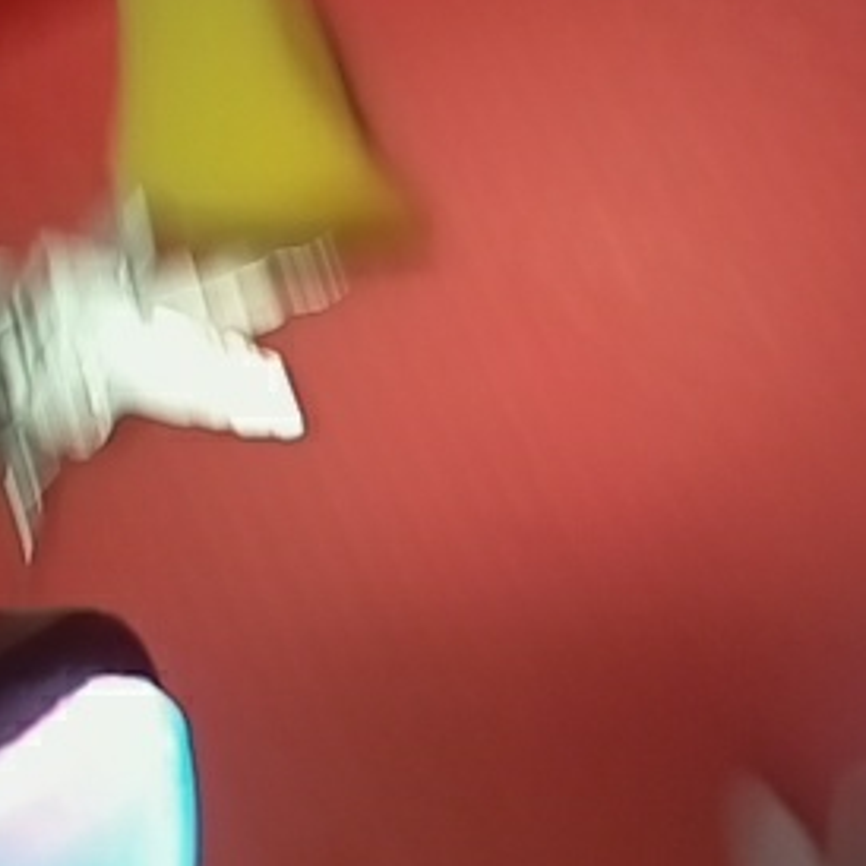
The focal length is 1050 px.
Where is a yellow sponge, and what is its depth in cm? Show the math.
Position in the image: (241, 146)
Edges: (117, 137), (324, 42)
Size in the image = √((324 - 117)² + (137 - 42)²) = 228 px
Physical size ≈ 3.8 cm
Distance = focal length · physical size / size in the image = 1050 · 3.8 / 228 = 17.5 cm
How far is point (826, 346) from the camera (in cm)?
19.1
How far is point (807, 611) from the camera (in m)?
0.185
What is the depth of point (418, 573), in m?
0.187
